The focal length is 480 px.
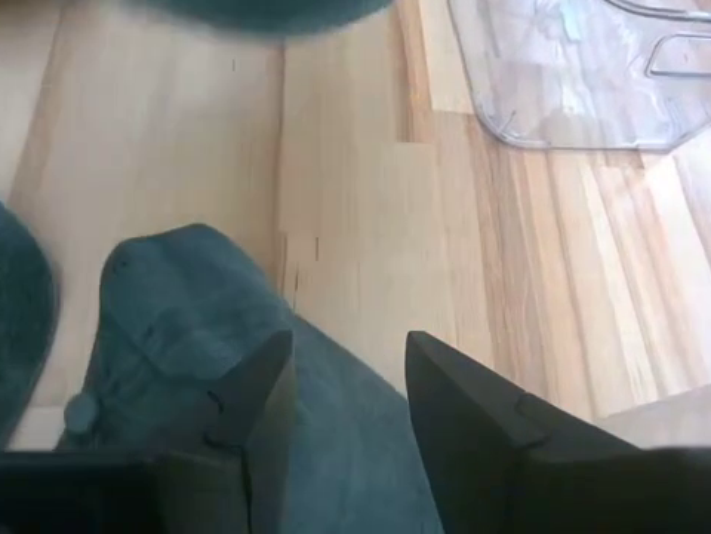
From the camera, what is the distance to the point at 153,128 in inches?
10.21

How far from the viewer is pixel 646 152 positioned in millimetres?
327

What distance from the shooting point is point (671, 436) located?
0.832 ft

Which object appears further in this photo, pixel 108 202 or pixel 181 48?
pixel 181 48

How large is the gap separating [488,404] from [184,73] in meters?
0.274

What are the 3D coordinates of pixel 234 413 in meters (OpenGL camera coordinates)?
(-0.017, -0.020, -0.066)

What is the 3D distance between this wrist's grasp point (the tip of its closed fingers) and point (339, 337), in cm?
12.7

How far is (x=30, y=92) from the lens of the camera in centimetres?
25.2

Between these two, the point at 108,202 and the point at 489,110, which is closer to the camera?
the point at 108,202

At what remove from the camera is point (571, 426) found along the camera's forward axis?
0.220 ft

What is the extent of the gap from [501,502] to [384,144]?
0.798ft

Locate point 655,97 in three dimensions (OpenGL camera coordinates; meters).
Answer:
(0.203, 0.116, -0.346)

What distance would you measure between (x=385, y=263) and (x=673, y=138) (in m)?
0.225

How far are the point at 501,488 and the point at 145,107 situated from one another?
0.882ft

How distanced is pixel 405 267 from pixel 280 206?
0.074 metres

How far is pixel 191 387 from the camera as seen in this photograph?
17.1 centimetres

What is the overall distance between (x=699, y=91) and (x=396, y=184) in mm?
244

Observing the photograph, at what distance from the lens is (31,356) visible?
19.4 centimetres

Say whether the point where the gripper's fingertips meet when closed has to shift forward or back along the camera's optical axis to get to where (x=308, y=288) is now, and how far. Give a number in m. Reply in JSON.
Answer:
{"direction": "forward", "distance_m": 0.133}

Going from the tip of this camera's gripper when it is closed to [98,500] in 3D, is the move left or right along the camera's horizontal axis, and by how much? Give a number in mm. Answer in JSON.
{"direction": "left", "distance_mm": 20}

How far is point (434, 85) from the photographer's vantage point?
1.030 feet

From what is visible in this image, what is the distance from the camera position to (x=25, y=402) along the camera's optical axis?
191 millimetres

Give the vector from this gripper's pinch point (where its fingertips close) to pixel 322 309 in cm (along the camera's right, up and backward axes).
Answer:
(-1.7, -0.2, -13.0)

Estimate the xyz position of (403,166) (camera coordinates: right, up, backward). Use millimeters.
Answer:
(27, 58, -284)

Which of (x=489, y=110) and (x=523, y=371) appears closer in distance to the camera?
(x=523, y=371)
